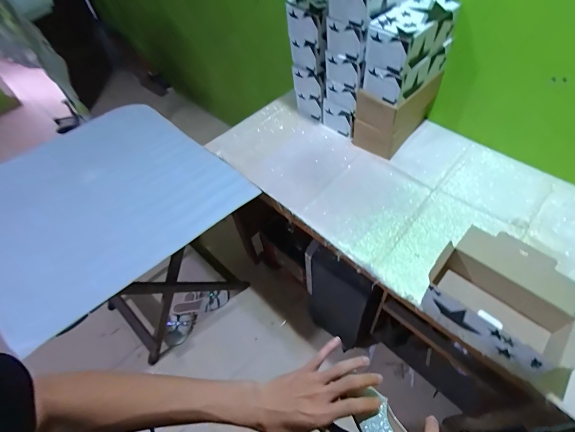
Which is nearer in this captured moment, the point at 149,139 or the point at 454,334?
the point at 454,334

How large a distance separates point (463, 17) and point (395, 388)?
1365 mm

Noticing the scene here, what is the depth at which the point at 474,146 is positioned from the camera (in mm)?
1052

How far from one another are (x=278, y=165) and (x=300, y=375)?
844mm

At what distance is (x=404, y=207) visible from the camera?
951 millimetres

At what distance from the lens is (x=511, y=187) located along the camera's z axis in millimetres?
953

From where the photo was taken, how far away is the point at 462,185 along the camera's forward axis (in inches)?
38.63

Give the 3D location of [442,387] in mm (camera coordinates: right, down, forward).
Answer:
(561, 621, 1139)

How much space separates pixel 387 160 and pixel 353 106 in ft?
0.681

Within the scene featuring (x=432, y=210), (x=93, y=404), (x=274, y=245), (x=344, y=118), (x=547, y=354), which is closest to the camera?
(x=93, y=404)

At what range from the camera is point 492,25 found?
0.832m

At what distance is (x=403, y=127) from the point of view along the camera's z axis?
3.250 feet

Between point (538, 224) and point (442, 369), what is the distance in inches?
24.78

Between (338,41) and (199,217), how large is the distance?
2.154 ft

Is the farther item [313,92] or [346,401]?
[313,92]

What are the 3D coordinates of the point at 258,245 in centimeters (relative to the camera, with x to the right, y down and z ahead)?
(-15.6, 16.9, 190.0)

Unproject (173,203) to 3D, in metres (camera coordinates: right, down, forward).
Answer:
(-0.348, -0.039, 1.063)

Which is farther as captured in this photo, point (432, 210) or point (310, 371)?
point (432, 210)

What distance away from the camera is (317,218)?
0.960m

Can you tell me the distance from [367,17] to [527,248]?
69.0 cm

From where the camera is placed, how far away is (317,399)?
41.3cm

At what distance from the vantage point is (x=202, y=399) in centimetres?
41.3

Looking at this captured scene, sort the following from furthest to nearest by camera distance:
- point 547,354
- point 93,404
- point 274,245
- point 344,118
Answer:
point 274,245
point 344,118
point 547,354
point 93,404
